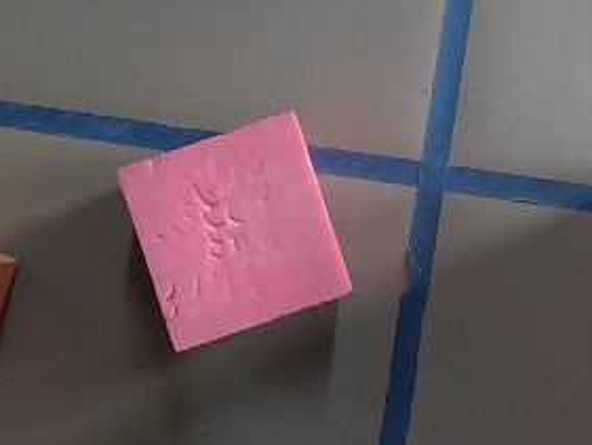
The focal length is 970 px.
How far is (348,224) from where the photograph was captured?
367mm

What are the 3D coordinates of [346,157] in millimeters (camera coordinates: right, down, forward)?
(19, -25, 367)

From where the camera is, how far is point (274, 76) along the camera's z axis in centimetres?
36.6

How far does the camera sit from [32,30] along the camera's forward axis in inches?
14.37

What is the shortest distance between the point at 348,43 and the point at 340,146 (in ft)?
0.128

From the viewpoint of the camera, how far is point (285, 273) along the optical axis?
1.013ft

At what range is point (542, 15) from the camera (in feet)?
1.209

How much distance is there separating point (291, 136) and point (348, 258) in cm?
7.4

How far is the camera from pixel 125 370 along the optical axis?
365mm

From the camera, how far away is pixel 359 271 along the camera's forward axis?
0.367 m

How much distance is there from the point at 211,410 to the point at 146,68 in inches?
5.15

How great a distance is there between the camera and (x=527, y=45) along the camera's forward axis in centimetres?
36.8

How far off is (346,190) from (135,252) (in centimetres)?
8.3

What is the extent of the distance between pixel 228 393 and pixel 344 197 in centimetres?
8.6

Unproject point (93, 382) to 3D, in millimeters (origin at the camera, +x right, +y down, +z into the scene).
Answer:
(-76, 60, 365)

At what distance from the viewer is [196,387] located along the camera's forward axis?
36.5 cm

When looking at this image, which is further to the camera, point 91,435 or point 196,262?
point 91,435

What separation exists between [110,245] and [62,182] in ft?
0.098

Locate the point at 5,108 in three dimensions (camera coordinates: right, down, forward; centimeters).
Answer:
(-10.9, -4.3, 36.4)
